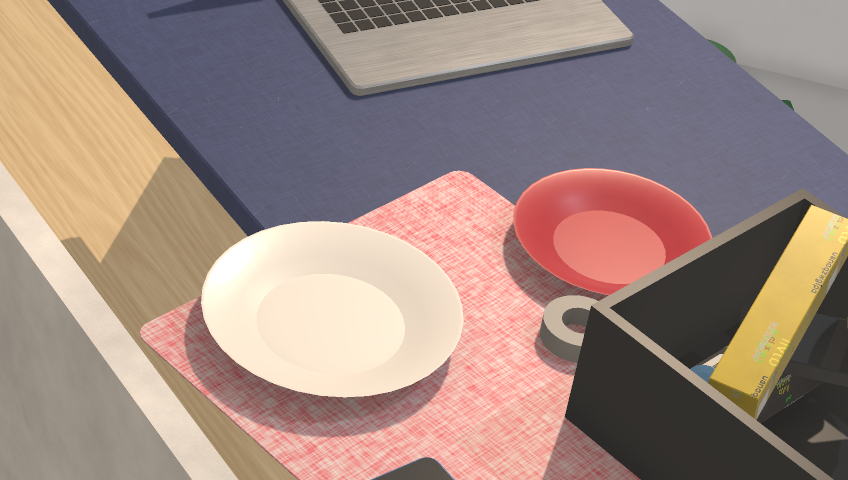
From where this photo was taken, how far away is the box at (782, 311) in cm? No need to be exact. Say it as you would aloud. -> one hundred forty-seven centimetres
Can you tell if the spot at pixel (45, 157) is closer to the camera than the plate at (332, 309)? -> no
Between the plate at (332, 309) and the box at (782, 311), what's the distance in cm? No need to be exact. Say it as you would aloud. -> thirty-seven centimetres
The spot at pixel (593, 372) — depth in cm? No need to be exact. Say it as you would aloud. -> one hundred fifty centimetres
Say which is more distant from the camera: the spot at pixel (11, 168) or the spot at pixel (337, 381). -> the spot at pixel (11, 168)
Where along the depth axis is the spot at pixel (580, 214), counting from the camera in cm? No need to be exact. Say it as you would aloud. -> one hundred seventy-four centimetres
